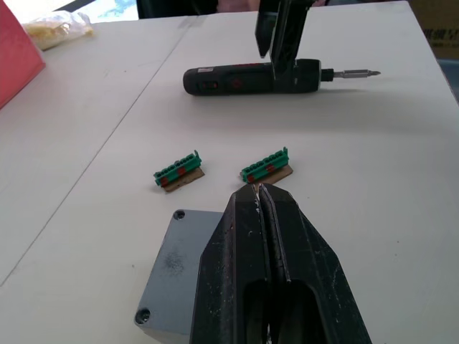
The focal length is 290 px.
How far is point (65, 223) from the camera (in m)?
0.27
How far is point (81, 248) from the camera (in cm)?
24.7
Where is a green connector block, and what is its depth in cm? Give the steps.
Pixel: (171, 173)
Edge pixels: (155, 182), (198, 157)
Apparent span = sqrt((198 - 155)^2 + (182 - 157)^2) = 50 px
Actual span: about 4.8 cm
Depth = focal length * actual span / apparent span = 290 * 4.8 / 50 = 27.8 cm
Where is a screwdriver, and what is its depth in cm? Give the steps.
Pixel: (252, 78)
Edge pixels: (184, 85), (370, 70)
Apparent span = sqrt((370 - 184)^2 + (85 - 70)^2) = 187 px
Actual span: about 23.6 cm
Depth = focal length * actual span / apparent span = 290 * 23.6 / 187 = 36.6 cm
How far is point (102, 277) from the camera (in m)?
0.22
